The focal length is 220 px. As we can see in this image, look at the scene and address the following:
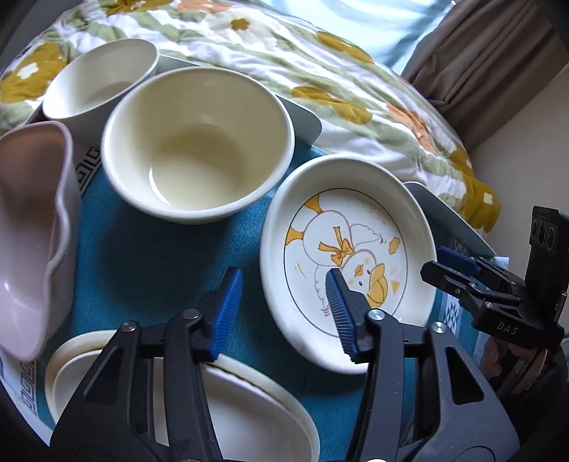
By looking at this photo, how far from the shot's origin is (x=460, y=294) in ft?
0.38

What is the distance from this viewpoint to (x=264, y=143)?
133mm

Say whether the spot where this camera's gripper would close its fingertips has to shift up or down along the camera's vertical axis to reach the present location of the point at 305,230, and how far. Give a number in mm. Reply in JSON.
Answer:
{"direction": "up", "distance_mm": 25}

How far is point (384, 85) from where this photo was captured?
0.64 m

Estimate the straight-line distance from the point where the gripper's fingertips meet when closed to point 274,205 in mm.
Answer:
42

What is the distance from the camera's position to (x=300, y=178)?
5.85 inches

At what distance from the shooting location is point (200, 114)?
0.461ft

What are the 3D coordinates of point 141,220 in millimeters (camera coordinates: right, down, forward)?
(-100, 3, 129)

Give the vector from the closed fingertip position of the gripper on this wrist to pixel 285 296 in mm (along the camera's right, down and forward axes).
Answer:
(1, 17, 6)

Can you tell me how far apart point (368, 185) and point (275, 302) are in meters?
0.13

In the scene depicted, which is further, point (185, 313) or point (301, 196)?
point (301, 196)

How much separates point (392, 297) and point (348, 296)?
113 mm

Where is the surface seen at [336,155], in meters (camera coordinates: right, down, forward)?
(0.040, -0.048, 0.163)

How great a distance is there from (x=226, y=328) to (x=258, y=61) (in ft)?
2.02

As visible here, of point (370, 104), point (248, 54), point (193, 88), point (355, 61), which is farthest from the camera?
point (355, 61)

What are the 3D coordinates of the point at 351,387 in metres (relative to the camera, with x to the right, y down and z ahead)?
(0.056, 0.143, 0.137)

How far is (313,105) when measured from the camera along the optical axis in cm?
42.6

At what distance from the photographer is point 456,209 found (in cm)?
57.6

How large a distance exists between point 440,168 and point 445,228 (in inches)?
19.51

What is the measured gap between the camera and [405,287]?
17.8 centimetres

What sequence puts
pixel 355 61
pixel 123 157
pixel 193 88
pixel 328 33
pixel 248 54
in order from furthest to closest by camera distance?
pixel 328 33, pixel 355 61, pixel 248 54, pixel 193 88, pixel 123 157

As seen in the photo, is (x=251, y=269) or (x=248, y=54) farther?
(x=248, y=54)

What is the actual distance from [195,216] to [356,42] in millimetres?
1292

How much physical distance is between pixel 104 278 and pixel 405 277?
0.25m

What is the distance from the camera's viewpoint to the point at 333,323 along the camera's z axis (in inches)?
5.71

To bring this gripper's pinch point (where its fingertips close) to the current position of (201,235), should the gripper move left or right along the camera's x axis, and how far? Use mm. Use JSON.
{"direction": "left", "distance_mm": 56}

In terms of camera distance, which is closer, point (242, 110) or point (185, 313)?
point (185, 313)
